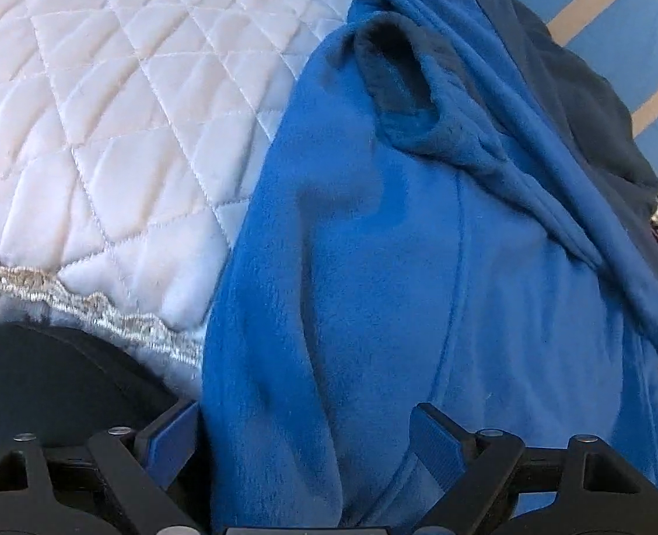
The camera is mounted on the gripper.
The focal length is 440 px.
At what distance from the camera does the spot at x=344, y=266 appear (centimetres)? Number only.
19.2
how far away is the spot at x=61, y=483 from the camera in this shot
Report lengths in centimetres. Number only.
7.0
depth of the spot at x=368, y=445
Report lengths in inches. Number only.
6.6
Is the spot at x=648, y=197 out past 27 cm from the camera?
Yes
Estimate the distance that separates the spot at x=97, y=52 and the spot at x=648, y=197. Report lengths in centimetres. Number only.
64.0
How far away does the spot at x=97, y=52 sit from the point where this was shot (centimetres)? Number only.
16.8
